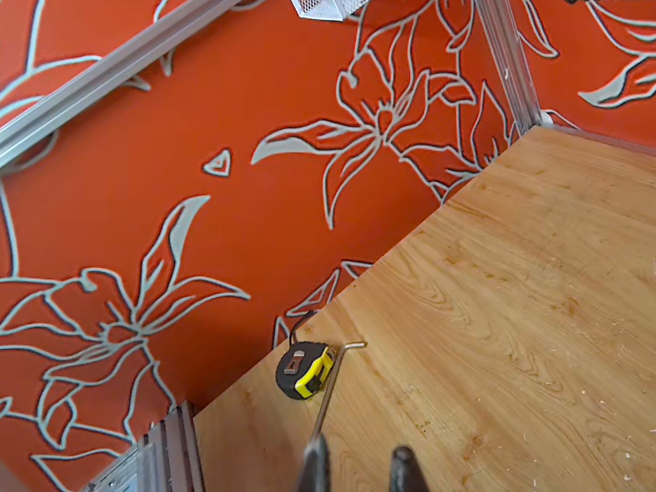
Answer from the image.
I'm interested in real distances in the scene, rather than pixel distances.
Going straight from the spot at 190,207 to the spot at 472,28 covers 51.2 cm.
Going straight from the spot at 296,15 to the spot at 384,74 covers 16.0 cm.
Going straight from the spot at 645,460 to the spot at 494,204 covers 38.6 cm.
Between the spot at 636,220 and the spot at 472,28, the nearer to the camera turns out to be the spot at 636,220.
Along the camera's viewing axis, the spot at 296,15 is 62.3 cm out.
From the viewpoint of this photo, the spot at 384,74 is 70.3 cm away.
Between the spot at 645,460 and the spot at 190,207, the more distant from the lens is the spot at 190,207.
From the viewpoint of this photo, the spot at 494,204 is 70.3 cm away.
